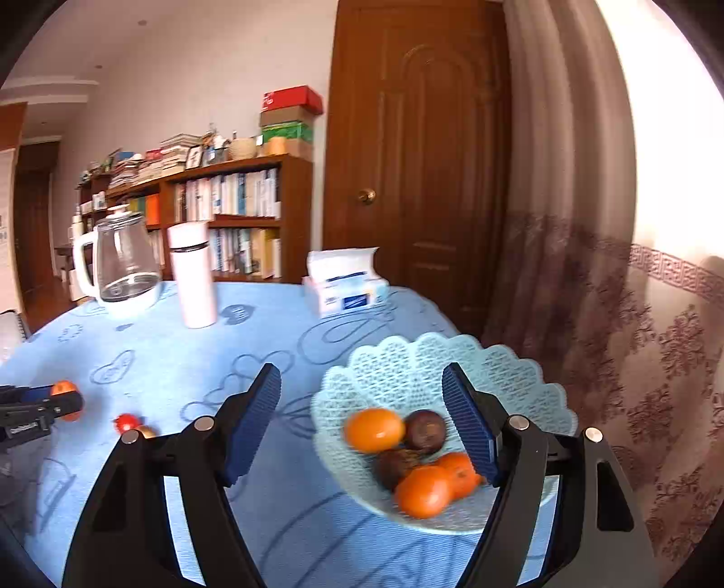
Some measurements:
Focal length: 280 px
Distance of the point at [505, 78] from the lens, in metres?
0.801 m
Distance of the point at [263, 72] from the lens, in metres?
1.016 m
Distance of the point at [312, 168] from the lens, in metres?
1.127 m
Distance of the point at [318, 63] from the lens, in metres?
0.968 m
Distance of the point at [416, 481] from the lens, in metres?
0.137 m
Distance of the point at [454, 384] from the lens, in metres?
0.098 m
